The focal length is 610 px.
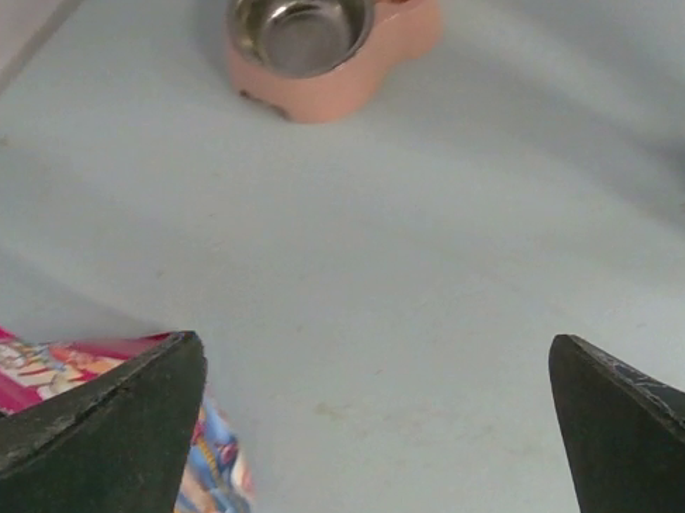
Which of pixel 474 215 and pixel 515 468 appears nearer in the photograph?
pixel 515 468

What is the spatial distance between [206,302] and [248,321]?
0.041 metres

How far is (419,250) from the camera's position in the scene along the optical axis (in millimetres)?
537

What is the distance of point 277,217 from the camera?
0.557 meters

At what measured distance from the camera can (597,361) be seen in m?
0.116

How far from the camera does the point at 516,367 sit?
0.500 m

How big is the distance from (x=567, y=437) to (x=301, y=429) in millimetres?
391

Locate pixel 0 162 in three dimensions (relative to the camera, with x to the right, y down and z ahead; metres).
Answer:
(-0.325, -0.089, 0.596)

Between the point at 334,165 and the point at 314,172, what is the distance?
0.064 feet

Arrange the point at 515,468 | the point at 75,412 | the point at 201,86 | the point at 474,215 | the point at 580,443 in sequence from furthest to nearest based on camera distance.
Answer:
the point at 201,86
the point at 474,215
the point at 515,468
the point at 580,443
the point at 75,412

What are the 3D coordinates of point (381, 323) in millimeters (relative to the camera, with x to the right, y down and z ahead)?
(34, 58, 520)

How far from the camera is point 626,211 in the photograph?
0.535 meters

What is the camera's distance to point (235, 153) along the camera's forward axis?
57.9 centimetres

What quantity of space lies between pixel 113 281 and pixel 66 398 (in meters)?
0.472

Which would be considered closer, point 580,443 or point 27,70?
point 580,443

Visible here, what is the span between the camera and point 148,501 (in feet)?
0.382

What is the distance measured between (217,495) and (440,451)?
211 millimetres

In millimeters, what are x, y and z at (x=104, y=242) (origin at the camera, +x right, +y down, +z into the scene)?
(-215, -12, 561)

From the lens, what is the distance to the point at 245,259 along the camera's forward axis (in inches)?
21.51

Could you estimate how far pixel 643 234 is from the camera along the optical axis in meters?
0.528

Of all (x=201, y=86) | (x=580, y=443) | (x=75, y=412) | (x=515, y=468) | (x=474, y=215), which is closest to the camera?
(x=75, y=412)

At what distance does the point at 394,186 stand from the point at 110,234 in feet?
0.862

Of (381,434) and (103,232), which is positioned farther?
(103,232)
